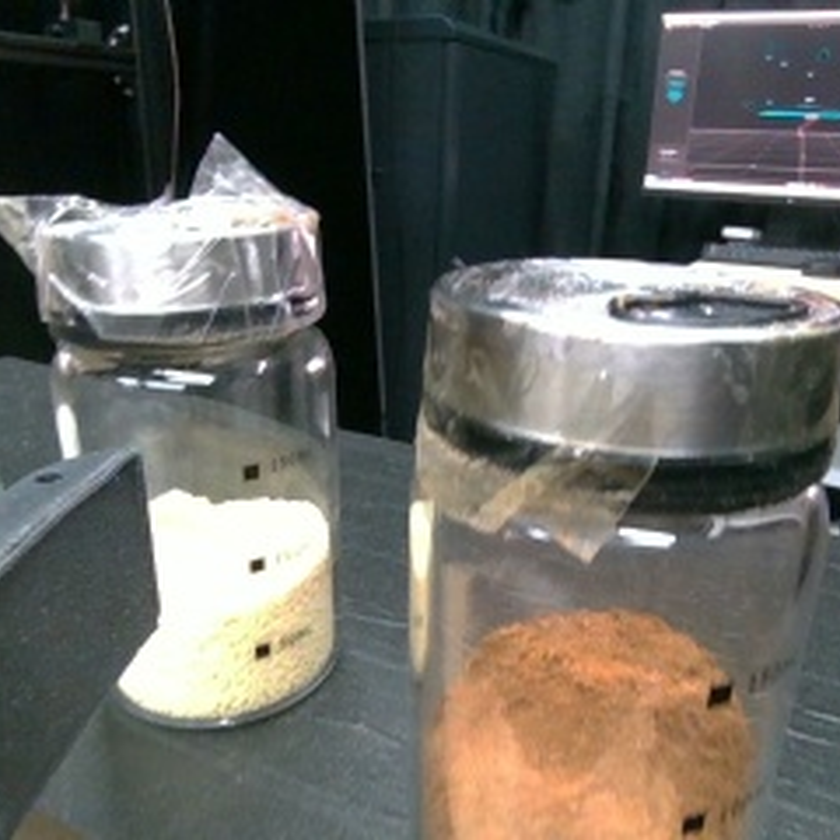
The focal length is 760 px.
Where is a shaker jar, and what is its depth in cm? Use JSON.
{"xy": [624, 435], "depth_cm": 8.2}
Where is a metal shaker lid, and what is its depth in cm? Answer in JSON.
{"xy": [617, 358], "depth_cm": 8.0}
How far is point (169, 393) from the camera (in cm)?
14.2
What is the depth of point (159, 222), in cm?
14.2
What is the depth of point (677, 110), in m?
1.586
